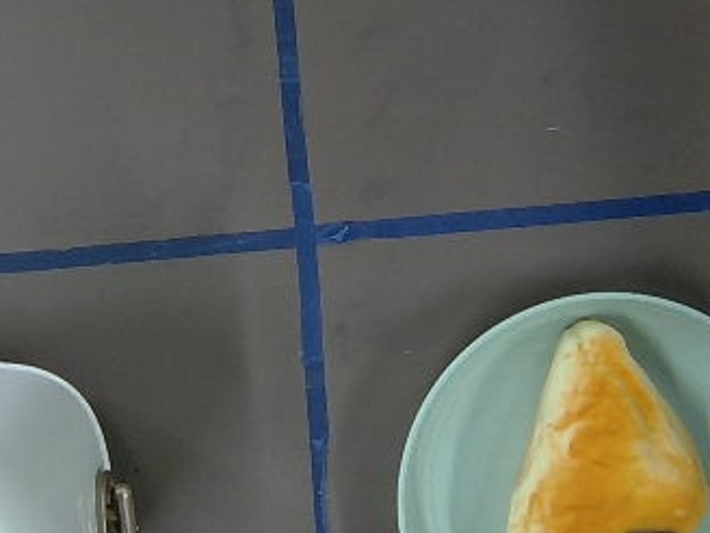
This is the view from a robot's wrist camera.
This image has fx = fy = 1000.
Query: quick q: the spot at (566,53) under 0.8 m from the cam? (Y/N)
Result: Y
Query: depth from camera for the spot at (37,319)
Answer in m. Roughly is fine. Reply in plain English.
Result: The distance between the lens and the spot at (37,319) is 0.49 m.
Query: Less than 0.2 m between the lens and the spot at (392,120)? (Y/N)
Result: N
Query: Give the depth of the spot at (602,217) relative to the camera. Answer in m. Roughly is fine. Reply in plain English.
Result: The spot at (602,217) is at a depth of 0.52 m.
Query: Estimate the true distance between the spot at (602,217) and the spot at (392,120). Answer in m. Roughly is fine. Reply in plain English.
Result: The spot at (602,217) and the spot at (392,120) are 0.12 m apart.
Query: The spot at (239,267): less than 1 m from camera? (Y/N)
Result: Y
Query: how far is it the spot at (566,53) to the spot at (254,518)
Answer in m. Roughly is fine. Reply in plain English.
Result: As the crow flies, the spot at (566,53) to the spot at (254,518) is 0.28 m.
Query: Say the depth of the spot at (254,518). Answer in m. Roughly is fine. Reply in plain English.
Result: The depth of the spot at (254,518) is 0.51 m.
